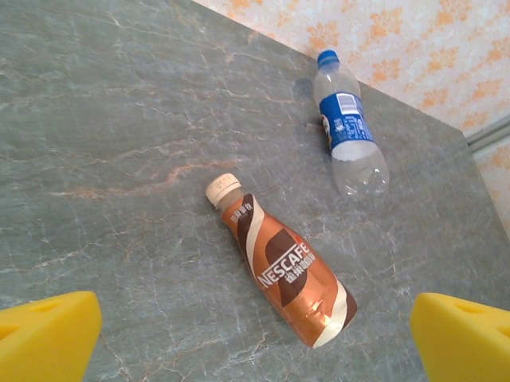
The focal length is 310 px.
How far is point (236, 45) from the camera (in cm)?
42.7
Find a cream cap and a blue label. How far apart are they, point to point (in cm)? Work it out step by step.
Cream cap: pixel (227, 182), depth ≈ 28.3 cm
Blue label: pixel (344, 122), depth ≈ 39.3 cm
Offset across the image ≈ 15.9 cm
Depth offset = 39.3 - 28.3 = 11.0 cm
Total distance = sqrt(offset across the image^2 + depth offset^2) = sqrt(15.9^2 + 11.0^2) = 19.3 cm
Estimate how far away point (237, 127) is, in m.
0.36
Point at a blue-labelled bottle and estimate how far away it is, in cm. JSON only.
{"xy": [360, 169], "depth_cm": 37.3}
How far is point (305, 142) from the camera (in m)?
0.41
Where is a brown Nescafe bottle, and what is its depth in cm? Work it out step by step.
Position in the image: (292, 276)
Opposite edges: (213, 181), (339, 332)
Size in the image = sqrt((339 - 213)^2 + (332 - 181)^2) = 197 px
Physical size ≈ 16.1 cm
Distance = focal length * physical size / size in the image = 310 * 16.1 / 197 = 25.3 cm
